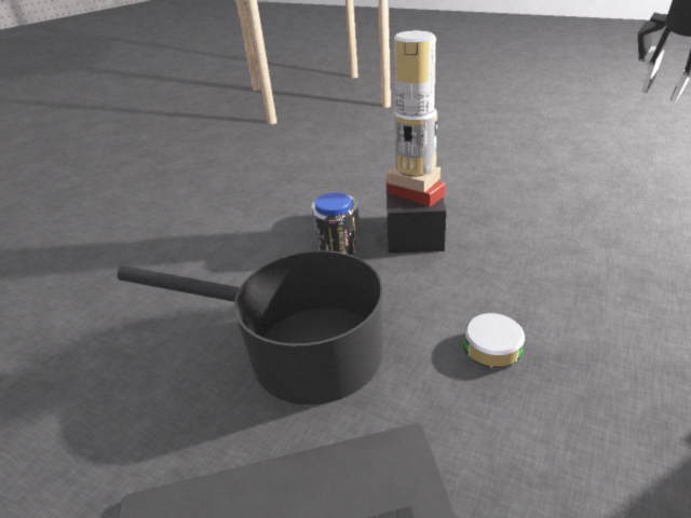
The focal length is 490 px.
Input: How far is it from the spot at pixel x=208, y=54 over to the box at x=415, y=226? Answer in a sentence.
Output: The straight-line distance between the spot at pixel x=208, y=54 and the box at x=415, y=226 is 1895 mm.
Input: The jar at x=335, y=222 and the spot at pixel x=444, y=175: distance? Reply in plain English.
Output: Straight-line distance, the jar at x=335, y=222 to the spot at pixel x=444, y=175: 428 mm.
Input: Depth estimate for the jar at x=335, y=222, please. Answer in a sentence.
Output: The jar at x=335, y=222 lies at roughly 872 mm from the camera.
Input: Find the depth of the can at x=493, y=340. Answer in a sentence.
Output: Along the camera's viewing axis, the can at x=493, y=340 is 675 mm out.
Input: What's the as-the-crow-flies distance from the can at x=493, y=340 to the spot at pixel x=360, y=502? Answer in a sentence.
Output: From the can at x=493, y=340 to the spot at pixel x=360, y=502 it is 284 mm.
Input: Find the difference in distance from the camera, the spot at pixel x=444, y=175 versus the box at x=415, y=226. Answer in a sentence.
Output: Relative to the camera, the spot at pixel x=444, y=175 is deeper than the box at x=415, y=226 by 290 mm.
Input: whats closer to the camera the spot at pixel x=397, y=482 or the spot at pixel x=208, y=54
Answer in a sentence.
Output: Depth-wise, of the spot at pixel x=397, y=482 and the spot at pixel x=208, y=54, the nearer is the spot at pixel x=397, y=482.
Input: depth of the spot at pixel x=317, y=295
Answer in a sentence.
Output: The distance between the camera and the spot at pixel x=317, y=295 comes out to 797 mm.
